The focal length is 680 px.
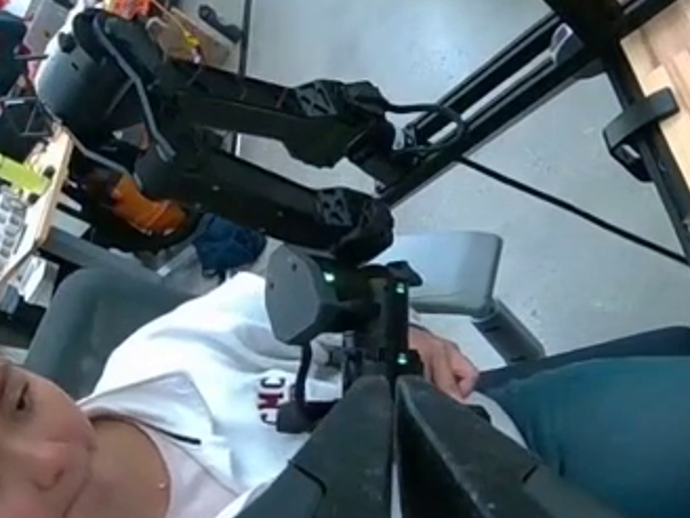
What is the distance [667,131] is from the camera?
541 mm

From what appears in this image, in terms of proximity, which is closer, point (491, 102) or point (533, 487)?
point (533, 487)

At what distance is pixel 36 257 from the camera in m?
2.894

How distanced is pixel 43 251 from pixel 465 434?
2992 millimetres

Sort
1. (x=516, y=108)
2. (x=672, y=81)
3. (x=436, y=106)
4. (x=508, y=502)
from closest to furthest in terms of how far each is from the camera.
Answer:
1. (x=508, y=502)
2. (x=672, y=81)
3. (x=516, y=108)
4. (x=436, y=106)

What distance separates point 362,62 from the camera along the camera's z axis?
2.579 m

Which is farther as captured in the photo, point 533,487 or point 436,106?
point 436,106

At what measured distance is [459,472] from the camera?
0.229ft

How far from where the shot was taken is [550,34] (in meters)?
0.654

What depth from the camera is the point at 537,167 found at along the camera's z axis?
66.72 inches

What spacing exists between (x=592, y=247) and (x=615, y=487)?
1.046 m

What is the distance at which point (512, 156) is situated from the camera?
5.831ft

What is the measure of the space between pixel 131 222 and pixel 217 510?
2.944 m

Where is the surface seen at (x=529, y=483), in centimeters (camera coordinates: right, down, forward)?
(1.8, 2.2, 6.7)

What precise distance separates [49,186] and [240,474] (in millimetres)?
2394

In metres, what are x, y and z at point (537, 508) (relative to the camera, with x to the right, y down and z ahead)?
(0.018, 0.023, 0.062)

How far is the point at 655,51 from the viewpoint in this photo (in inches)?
22.96

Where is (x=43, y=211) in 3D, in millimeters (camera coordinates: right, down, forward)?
(-1129, -176, 2541)

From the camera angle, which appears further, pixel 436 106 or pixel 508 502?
pixel 436 106

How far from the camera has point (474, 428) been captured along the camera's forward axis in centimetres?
8.0

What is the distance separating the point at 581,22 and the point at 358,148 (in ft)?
0.806

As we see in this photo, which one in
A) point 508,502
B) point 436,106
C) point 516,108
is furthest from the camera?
point 436,106
